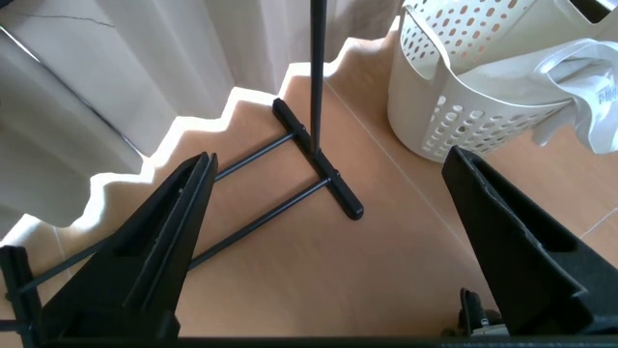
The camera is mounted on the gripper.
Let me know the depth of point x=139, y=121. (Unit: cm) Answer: 74.1 cm.
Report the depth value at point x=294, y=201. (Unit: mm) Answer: 792 mm.
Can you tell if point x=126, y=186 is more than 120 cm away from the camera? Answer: No.
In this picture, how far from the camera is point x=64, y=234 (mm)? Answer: 806 mm.
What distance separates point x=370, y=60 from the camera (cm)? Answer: 100.2 cm.
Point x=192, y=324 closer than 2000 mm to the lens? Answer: Yes.
